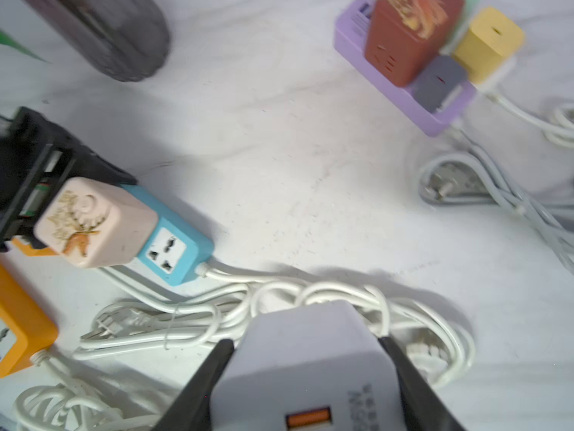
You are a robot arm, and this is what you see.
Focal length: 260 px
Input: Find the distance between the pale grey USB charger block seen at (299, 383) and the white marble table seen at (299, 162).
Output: Straight line: 24.4 centimetres.
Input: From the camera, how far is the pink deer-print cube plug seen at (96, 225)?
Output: About 22.1 centimetres.
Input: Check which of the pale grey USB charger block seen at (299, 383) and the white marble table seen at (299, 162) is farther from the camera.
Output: It would be the white marble table.
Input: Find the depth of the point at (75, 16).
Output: It's 25.7 centimetres away.
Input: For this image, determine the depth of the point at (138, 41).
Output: Maybe 29.5 centimetres.
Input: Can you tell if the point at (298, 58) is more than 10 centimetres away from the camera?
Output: yes
